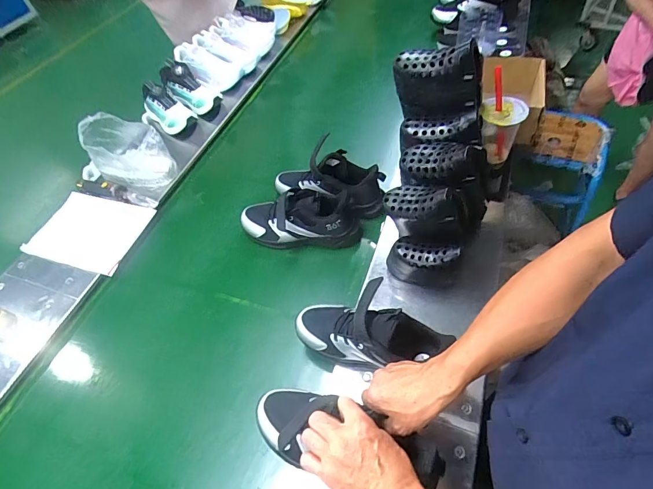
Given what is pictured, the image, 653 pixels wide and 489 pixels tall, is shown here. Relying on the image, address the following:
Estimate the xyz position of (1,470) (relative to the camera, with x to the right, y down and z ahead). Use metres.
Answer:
(-0.538, 0.375, 0.619)

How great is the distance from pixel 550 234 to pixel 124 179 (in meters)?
1.460

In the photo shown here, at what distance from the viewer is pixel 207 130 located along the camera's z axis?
1135 mm

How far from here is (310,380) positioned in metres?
0.681

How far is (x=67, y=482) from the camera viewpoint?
593 millimetres

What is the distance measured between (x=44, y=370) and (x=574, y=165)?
1.342m

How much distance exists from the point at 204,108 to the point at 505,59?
80.6 centimetres

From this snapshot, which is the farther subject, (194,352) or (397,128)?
(397,128)

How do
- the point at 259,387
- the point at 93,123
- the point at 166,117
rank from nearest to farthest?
the point at 259,387 < the point at 93,123 < the point at 166,117

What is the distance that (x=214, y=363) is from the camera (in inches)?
27.57

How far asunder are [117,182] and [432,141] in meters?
0.761

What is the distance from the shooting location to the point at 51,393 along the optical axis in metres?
0.681

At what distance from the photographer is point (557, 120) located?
3.502 feet

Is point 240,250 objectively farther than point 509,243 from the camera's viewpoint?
No

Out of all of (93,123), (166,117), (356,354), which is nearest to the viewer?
(356,354)

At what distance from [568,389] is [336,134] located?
0.955 m

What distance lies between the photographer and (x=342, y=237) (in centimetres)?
78.7

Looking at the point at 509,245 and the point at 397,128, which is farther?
the point at 509,245

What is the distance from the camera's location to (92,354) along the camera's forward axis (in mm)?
713

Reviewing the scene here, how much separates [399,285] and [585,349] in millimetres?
414

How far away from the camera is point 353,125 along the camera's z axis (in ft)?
3.548

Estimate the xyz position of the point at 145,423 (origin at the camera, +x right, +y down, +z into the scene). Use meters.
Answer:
(-0.313, 0.311, 0.648)

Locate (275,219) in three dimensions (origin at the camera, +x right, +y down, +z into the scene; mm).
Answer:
(-108, -52, 795)
